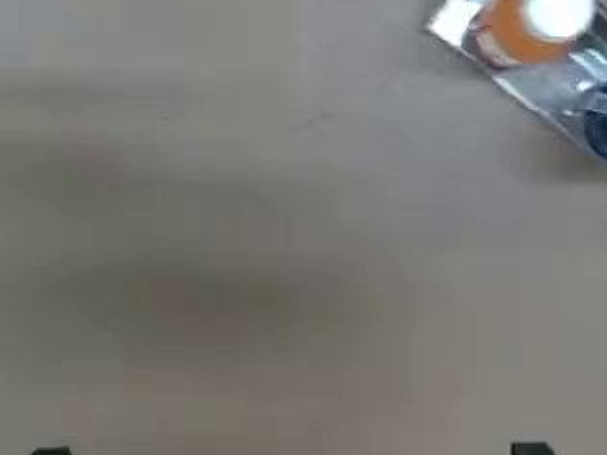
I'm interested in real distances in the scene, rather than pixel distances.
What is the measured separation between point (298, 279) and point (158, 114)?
197 millimetres

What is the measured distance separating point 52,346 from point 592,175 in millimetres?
527

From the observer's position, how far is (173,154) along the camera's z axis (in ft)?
2.241

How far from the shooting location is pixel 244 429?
28.48 inches

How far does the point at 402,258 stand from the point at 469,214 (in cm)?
7.2

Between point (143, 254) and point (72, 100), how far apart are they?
0.509 ft

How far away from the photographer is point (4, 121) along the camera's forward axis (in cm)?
69.6

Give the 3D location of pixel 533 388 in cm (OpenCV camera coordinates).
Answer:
(21.2, 14.9, 68.3)

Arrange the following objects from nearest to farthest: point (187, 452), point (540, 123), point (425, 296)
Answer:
point (540, 123), point (425, 296), point (187, 452)

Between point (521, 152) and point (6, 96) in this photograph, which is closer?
point (521, 152)

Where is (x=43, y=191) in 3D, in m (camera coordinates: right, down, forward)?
(-0.242, -0.035, 0.704)

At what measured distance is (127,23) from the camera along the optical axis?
66.6 cm

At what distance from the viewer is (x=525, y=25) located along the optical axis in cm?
44.9

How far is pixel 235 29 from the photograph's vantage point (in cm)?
65.5

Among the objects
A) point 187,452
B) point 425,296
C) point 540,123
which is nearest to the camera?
point 540,123

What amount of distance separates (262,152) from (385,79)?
0.420 ft

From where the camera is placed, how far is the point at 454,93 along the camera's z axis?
643mm

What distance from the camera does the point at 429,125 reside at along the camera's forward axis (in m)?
0.651

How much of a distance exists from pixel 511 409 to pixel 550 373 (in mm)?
49

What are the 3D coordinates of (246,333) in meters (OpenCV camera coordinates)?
(-0.052, 0.098, 0.706)

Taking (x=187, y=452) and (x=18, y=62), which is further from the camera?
(x=187, y=452)

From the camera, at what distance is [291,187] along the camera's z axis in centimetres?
67.5

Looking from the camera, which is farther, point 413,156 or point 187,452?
point 187,452
